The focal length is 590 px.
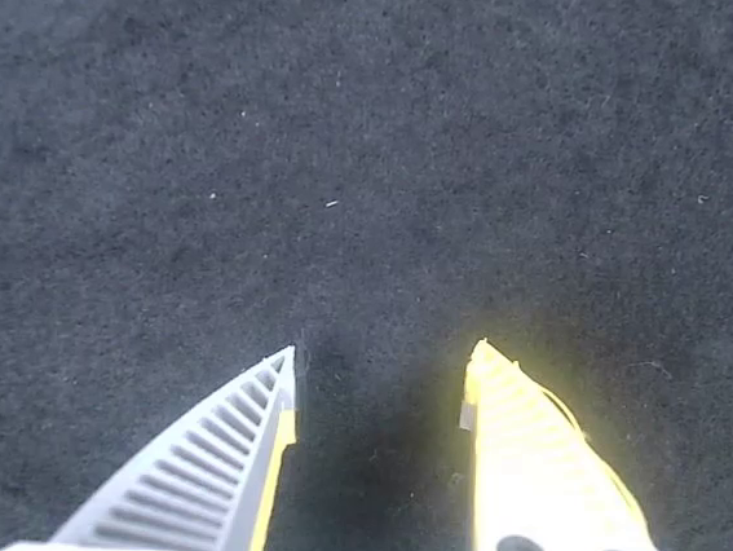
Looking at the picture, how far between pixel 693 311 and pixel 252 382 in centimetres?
11.5

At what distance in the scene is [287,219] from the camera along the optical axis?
0.134m

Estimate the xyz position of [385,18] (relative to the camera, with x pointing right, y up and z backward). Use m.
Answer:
(0.004, 0.057, -0.131)

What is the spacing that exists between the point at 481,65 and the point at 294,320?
0.073 m

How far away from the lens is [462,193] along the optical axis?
0.455ft

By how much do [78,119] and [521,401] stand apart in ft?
0.351

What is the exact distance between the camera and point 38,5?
12.1 cm

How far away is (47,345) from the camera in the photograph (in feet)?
0.430

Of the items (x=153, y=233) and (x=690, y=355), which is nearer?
(x=153, y=233)

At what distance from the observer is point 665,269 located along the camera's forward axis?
0.492 feet

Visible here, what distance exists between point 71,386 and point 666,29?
0.161 m

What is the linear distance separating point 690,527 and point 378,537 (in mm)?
89

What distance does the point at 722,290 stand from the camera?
15.4 centimetres

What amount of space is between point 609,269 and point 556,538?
87 millimetres

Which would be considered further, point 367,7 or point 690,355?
point 690,355

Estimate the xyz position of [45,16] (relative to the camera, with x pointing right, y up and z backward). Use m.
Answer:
(-0.066, 0.053, -0.121)

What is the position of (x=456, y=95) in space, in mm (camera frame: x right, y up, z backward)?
(21, 41, -135)

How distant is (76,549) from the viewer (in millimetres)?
66

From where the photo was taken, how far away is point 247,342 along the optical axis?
137 millimetres

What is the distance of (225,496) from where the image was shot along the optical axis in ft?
0.268
